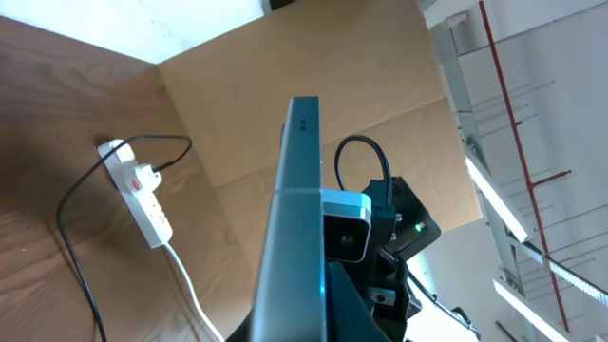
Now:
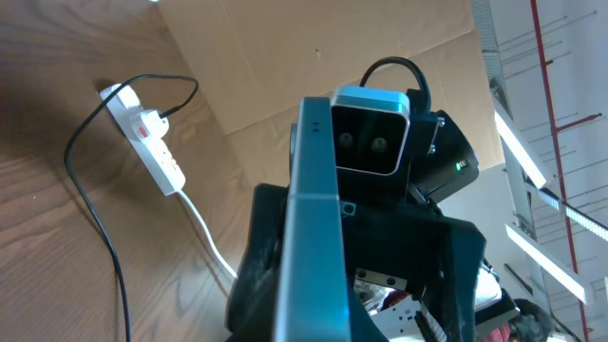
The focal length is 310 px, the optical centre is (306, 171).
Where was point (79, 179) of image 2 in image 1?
[68, 232]
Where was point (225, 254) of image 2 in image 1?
[207, 310]
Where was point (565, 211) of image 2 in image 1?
[549, 265]
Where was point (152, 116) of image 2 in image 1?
[146, 170]
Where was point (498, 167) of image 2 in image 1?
[478, 222]
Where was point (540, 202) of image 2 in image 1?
[524, 256]
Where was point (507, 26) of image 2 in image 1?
[479, 90]
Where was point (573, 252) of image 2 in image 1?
[562, 308]
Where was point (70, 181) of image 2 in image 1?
[59, 234]
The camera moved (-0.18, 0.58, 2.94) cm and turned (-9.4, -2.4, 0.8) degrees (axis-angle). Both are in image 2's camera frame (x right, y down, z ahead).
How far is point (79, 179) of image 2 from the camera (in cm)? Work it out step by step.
Match in image 1: (68, 232)
Lens distortion: small
Without the rotation = (68, 232) rotated by (9.4, 2.4, -0.8) degrees = (93, 182)
Shift in x = 93 - 79 = 14 px
Pixels from centre = 93 - 306 = -213 px
Depth = (focal length * move right - pixels from centre * move ahead) / shift = (310 * (-0.18) - (-213) * 2.94) / 14 = (-55.8 - (-626.22)) / 14 = 570.42 / 14 = 40.7 cm
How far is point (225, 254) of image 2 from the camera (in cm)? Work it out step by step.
Match in image 1: (207, 310)
Lens distortion: small
Without the rotation = (207, 310) rotated by (9.4, 2.4, -0.8) degrees = (228, 253)
Shift in x = 228 - 225 = 3 px, too small to triangulate
Estimated depth: about 70.5 cm
